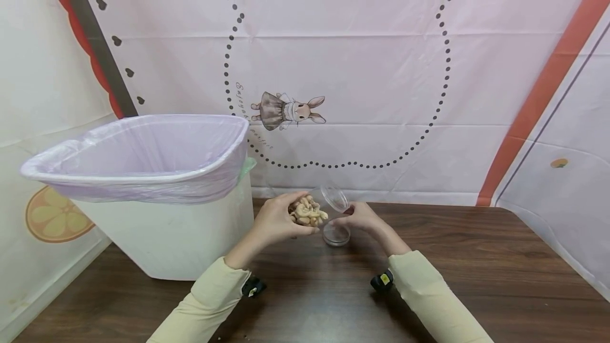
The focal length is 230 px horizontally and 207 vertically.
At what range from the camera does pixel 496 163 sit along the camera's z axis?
1.864ft

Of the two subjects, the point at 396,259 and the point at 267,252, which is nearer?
the point at 396,259

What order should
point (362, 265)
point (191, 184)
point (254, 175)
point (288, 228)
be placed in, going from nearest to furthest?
point (191, 184) → point (288, 228) → point (362, 265) → point (254, 175)

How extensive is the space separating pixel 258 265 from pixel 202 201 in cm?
23.3

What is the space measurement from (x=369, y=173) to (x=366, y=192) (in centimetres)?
6.6

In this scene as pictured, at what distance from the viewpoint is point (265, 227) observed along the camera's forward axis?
333 mm

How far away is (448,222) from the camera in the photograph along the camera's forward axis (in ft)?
1.855

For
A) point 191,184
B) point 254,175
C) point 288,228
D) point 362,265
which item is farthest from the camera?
point 254,175

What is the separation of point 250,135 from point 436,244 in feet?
1.680

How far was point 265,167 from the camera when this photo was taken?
60.4 centimetres

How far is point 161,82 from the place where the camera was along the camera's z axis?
492mm

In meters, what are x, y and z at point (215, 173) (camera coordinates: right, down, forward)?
(-0.122, 0.003, 0.291)

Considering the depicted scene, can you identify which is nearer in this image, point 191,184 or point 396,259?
point 191,184

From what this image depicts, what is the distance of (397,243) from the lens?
0.380m

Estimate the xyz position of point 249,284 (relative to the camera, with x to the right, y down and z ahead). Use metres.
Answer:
(-0.084, 0.177, 0.317)

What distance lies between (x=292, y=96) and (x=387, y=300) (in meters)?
0.483

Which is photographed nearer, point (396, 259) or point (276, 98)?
point (396, 259)

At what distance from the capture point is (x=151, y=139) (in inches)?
17.18

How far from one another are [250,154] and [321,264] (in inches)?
13.14

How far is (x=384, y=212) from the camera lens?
607mm

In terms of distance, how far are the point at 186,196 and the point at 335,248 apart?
1.128 ft

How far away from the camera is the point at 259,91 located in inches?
19.76

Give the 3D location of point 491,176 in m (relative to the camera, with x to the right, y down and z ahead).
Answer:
(0.471, 0.016, 0.585)
